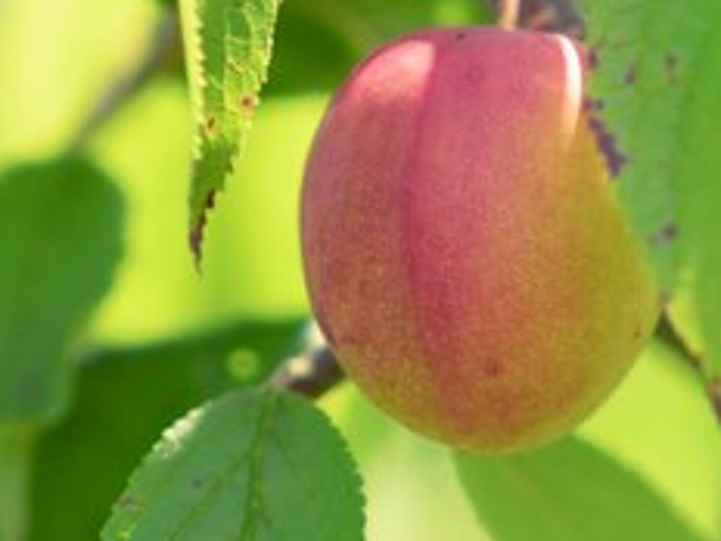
How far should the jaws open to grab the unripe plum at column 473, row 237?
3.1 centimeters.

Tell me the distance from the viewpoint to the unripe plum at column 473, row 237.
38.7 centimeters.

